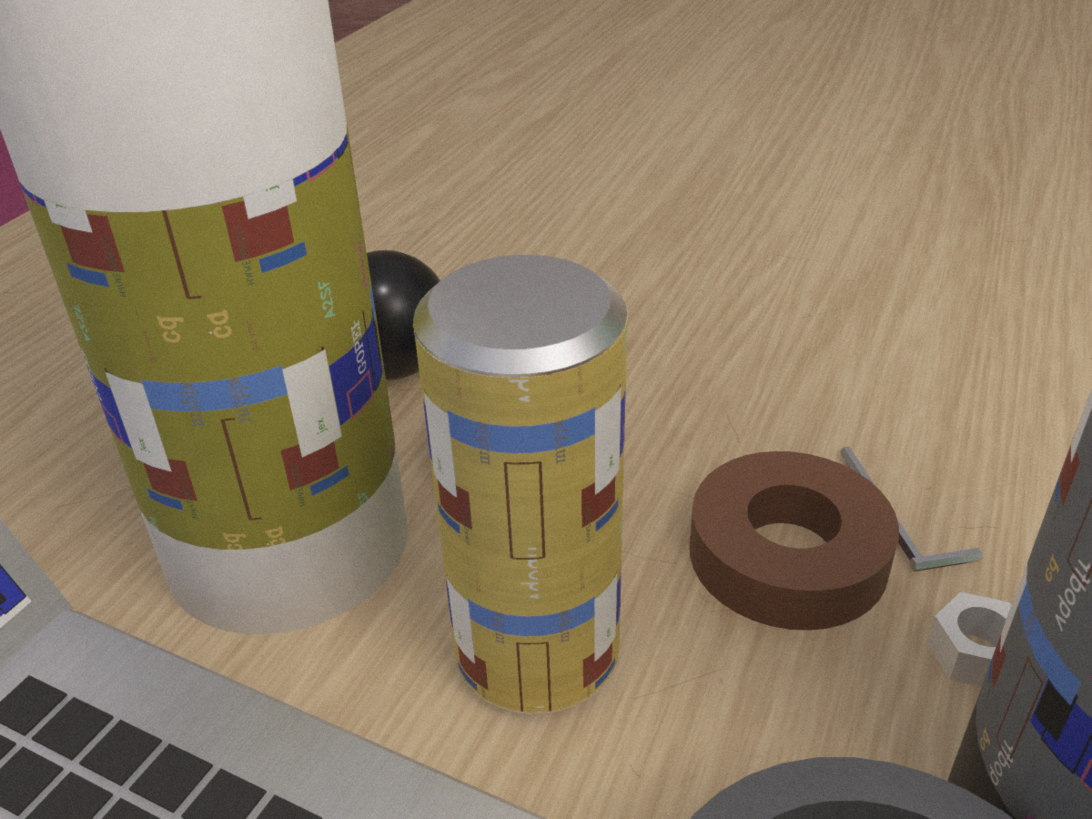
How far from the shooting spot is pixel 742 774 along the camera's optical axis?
0.293m

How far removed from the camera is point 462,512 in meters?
0.264

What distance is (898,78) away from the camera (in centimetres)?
74.3

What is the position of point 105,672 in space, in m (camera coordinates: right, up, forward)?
(-0.137, -0.082, 0.313)

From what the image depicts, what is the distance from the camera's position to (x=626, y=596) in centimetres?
34.8

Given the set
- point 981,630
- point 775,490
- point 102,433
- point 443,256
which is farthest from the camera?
point 443,256

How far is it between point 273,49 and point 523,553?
0.455 ft

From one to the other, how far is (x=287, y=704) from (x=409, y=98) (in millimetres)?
537

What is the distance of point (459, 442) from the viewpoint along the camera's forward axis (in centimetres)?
24.9

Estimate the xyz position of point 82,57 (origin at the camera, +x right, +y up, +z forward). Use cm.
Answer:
(-10.2, 7.8, 22.3)

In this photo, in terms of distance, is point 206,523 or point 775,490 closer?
point 206,523

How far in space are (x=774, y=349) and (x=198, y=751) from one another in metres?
0.298

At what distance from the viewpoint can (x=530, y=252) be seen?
547mm

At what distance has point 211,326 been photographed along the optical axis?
10.50 inches

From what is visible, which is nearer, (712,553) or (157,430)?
(157,430)

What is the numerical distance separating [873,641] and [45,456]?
0.330 metres

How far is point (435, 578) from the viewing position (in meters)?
0.358

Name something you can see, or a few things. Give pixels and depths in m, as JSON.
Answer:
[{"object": "nut", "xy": [967, 621], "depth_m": 0.327}]
